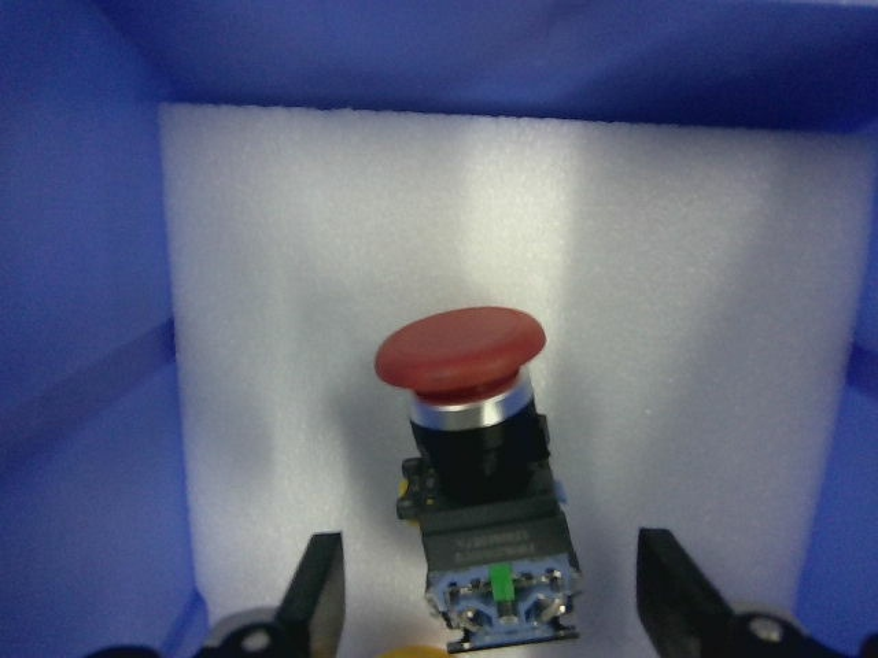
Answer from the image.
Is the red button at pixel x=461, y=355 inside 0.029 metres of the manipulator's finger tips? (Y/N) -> N
